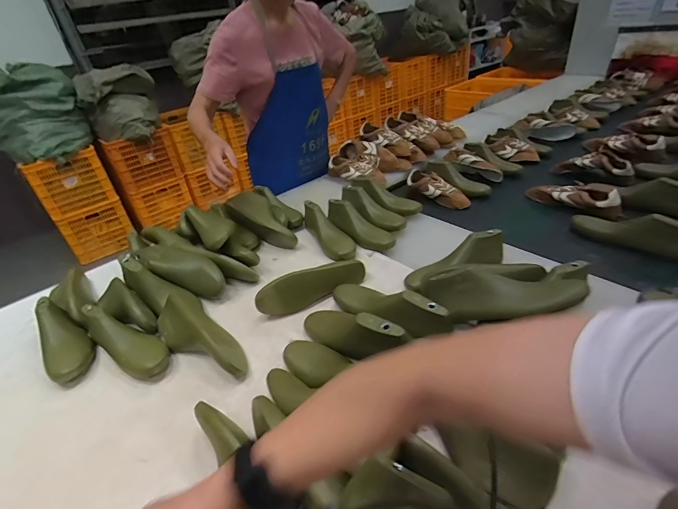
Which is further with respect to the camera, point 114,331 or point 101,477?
point 114,331

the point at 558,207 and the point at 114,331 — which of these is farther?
the point at 558,207

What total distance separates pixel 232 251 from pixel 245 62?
62.4 cm

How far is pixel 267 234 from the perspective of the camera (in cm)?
99.9

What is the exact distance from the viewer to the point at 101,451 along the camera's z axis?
56.5 centimetres

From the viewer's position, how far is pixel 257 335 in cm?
71.8

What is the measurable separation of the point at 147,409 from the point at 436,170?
1.064m

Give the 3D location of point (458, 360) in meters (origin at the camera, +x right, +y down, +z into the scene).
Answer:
(0.087, 0.077, 0.266)

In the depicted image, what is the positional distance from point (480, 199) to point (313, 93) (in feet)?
2.142

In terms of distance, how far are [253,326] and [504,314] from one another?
0.471 meters

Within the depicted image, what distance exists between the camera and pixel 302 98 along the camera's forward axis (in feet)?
3.973

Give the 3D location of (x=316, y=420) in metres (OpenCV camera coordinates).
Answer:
(-0.017, 0.128, 0.282)

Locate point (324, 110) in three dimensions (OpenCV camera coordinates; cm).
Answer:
(-5.1, -52.2, 132.3)

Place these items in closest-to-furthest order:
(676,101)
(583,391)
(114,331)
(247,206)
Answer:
(583,391)
(114,331)
(247,206)
(676,101)

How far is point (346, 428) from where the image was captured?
27.0cm

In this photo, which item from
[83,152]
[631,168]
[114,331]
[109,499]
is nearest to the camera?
[109,499]

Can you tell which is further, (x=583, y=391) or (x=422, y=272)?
(x=422, y=272)

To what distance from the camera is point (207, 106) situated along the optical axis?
3.696 ft

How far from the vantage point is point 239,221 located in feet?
3.350

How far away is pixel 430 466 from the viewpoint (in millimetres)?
407

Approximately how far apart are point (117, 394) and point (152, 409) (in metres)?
0.094

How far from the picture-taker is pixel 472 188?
120.5 cm

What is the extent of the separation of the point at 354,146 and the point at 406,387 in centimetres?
124.8
